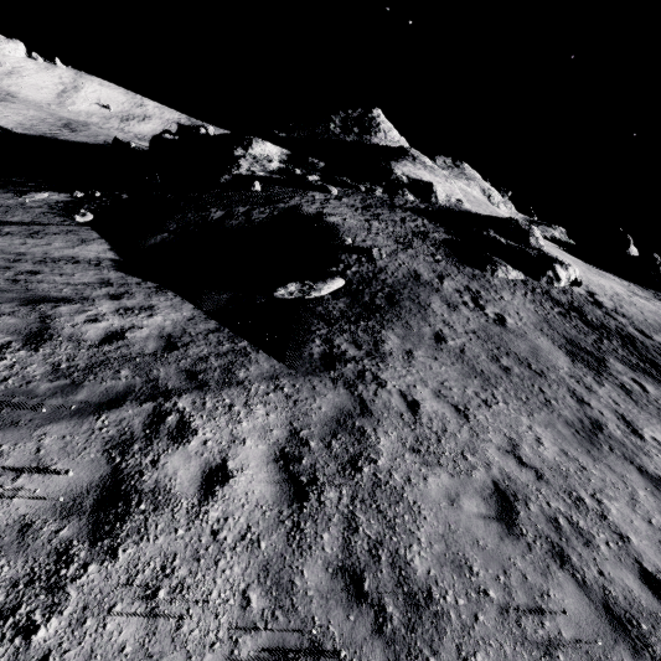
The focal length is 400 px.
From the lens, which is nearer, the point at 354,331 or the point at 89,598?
the point at 89,598

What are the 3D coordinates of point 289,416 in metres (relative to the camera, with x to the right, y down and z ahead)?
(-0.66, 1.38, 6.39)

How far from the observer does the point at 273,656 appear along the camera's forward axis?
3.45 meters

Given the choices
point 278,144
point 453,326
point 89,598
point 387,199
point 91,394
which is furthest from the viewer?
point 278,144

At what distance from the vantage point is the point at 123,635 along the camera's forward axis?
3265 mm

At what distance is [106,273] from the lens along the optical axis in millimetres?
11414

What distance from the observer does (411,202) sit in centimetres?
2958

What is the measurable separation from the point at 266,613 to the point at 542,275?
21.1 metres

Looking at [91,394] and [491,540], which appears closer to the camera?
[491,540]

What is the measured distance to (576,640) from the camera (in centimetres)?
415

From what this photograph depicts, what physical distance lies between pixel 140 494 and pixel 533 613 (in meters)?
4.53

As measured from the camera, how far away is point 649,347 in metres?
15.8

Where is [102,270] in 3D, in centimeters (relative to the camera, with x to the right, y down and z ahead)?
(-664, -173, 1157)

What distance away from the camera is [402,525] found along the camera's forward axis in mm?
4983

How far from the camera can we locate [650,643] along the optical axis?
4.34 meters

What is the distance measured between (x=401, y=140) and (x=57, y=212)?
40.9 m

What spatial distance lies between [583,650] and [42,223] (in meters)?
19.1

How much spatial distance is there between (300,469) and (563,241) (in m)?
56.7

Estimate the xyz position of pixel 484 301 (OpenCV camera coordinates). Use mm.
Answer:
(5991, -1110, 15478)

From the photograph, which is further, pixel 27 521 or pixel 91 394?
pixel 91 394

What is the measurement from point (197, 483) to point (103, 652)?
5.90 ft

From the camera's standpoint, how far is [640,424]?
31.3 ft

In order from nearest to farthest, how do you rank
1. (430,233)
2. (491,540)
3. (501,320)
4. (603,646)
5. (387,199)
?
(603,646), (491,540), (501,320), (430,233), (387,199)
